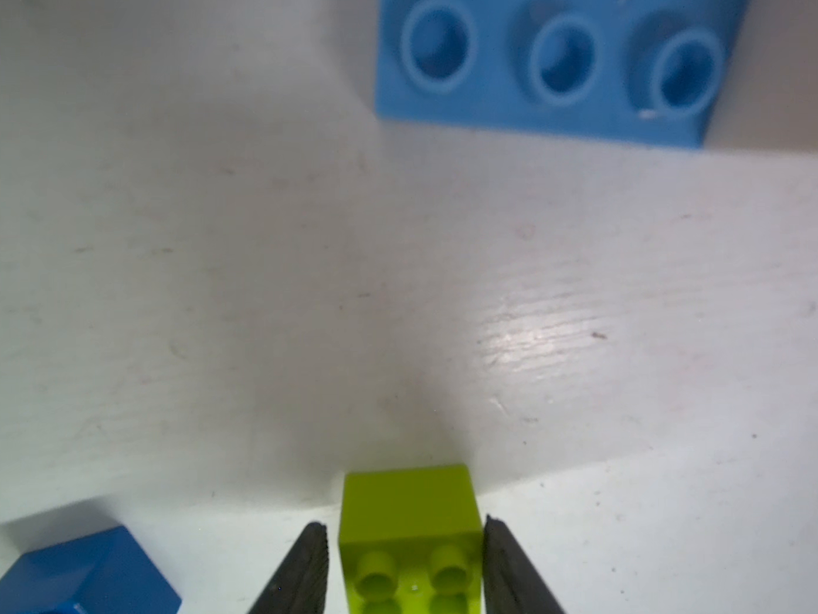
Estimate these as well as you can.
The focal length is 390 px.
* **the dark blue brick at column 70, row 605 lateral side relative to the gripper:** left
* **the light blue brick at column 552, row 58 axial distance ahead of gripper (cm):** 1
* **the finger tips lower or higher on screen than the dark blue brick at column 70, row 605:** higher
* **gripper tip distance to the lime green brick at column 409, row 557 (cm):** 1
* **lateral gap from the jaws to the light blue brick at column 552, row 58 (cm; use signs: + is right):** +2
